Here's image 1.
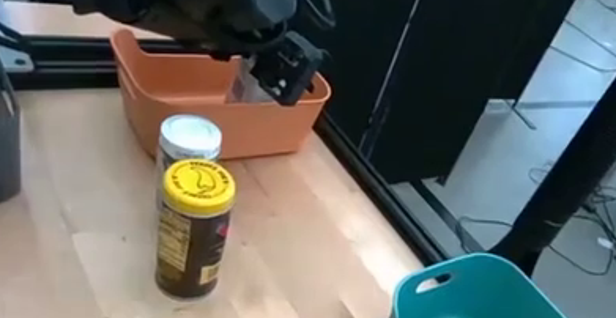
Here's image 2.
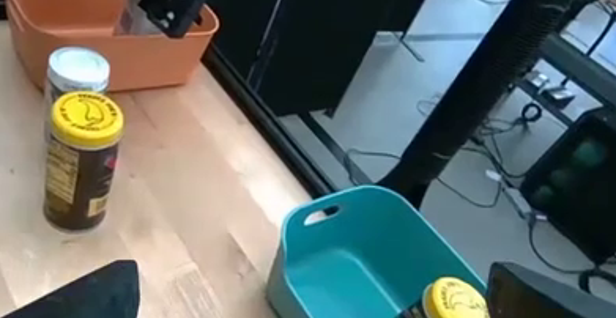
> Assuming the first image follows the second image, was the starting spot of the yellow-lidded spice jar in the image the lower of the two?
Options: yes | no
no
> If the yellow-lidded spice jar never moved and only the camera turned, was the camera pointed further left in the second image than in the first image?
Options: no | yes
no
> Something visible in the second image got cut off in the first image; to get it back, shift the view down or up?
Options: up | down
down
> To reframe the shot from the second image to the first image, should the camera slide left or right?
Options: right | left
left
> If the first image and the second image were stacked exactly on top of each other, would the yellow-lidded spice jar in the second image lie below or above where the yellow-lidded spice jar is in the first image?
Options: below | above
above
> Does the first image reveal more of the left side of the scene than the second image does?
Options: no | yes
yes
